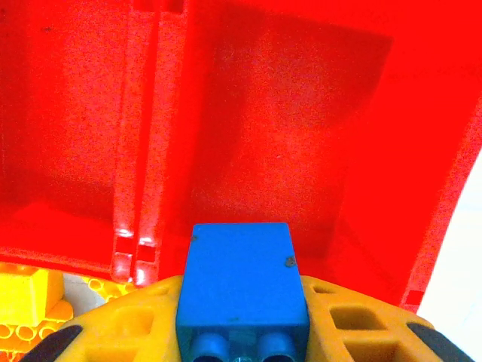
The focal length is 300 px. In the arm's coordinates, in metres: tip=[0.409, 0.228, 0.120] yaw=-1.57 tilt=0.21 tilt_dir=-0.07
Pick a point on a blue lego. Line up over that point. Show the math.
Blue lego: at (241, 279)
Going straight down, the gripper lands at: (242, 293)
Offset right in the picture ≈ 0.000 m
Offset up in the picture ≈ 0.013 m
Picture right, in the arm's axes = (cos(yaw), sin(yaw)) = (cos(-1.57), sin(-1.57)) = (0.001, -1.000)
Picture up, in the arm's axes = (-sin(yaw), cos(yaw)) = (1.000, 0.001)
Move = offset right · picture right + offset up · picture up = 0.000 · (0.001, -1.000) + 0.013 · (1.000, 0.001) = (0.013, 0.000) m
New position = tip + move = (0.409, 0.228) + (0.013, 0.000) = (0.422, 0.228) m
Distance to move = √(0.013² + 0.000²) = 0.013 m
Lined up already (within 0.02 m)? 0.013 < 0.02, so yes
